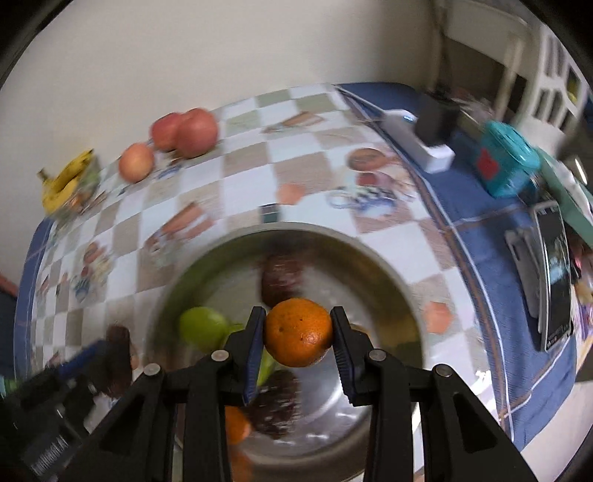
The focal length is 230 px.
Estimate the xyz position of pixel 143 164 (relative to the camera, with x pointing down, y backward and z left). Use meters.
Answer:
(-0.152, -0.298, 0.256)

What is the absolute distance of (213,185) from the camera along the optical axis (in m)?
0.266

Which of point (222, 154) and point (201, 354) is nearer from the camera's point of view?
point (201, 354)

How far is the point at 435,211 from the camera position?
214 millimetres

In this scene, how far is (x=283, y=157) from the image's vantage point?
0.881ft

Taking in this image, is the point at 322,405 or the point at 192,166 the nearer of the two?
the point at 322,405

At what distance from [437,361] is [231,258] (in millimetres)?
209

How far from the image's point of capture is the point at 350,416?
0.147m

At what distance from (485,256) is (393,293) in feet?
0.447

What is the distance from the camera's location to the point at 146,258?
0.242m

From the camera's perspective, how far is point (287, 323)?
3.99 inches

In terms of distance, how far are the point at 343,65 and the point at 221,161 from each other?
0.341m

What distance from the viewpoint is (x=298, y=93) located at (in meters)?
0.352

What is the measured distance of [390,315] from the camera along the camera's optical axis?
16.7cm

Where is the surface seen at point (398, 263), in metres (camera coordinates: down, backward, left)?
(0.008, -0.199, -0.097)

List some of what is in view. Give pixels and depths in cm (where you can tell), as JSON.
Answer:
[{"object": "white power strip", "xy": [407, 136], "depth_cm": 24.7}, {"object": "orange", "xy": [298, 332], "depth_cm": 9.8}, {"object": "teal box", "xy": [508, 163]}]

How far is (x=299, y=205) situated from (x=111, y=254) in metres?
0.281

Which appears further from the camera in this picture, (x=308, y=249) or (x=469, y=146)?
(x=469, y=146)
